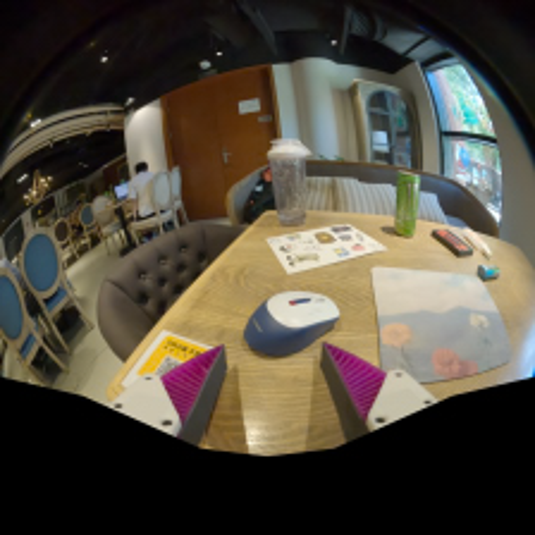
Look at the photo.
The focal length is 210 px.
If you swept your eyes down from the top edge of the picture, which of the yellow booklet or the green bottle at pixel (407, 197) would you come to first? the green bottle
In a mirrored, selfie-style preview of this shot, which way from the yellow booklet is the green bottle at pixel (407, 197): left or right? left
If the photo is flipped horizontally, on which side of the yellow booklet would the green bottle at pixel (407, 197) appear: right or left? left
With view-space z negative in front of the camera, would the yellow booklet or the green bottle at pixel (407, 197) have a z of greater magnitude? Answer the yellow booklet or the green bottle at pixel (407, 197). the green bottle
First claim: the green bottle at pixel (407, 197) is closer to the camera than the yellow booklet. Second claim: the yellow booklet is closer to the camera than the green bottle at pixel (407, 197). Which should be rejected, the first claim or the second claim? the first claim
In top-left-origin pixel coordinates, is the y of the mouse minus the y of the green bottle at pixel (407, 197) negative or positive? positive
